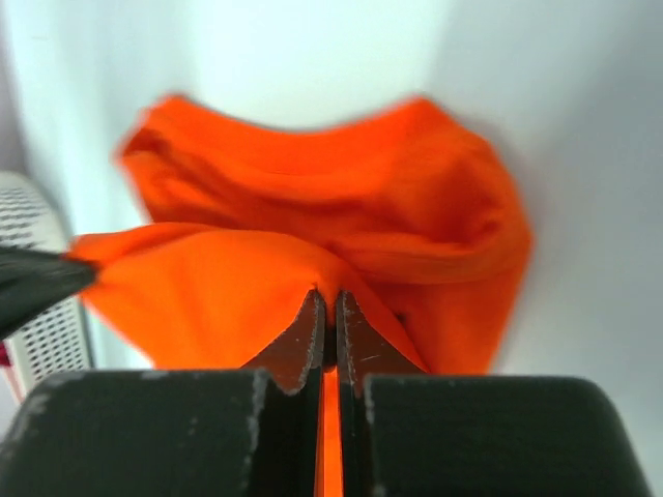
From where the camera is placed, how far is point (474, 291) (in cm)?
14.6

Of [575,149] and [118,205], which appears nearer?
[575,149]

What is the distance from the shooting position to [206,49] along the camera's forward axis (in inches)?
8.88

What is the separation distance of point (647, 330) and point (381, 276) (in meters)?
0.088

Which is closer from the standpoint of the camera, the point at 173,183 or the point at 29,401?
the point at 29,401

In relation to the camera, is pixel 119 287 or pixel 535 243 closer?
pixel 535 243

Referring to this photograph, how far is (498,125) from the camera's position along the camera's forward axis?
13.6 cm

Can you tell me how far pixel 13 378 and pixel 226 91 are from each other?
23.00 inches

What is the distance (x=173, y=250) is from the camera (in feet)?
0.662

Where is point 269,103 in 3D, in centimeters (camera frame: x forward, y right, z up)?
(20.3, -3.3, 7.5)

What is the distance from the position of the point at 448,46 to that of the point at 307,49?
0.225ft

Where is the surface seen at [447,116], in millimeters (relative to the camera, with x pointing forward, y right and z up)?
(143, 39, 48)

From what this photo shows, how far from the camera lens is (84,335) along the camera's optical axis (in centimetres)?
55.2

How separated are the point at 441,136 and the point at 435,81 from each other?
0.024m

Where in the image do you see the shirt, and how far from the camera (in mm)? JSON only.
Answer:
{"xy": [312, 238], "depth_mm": 187}

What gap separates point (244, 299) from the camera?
18.8 centimetres

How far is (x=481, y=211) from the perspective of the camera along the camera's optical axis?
0.444 feet

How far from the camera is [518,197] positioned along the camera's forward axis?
13.2 centimetres
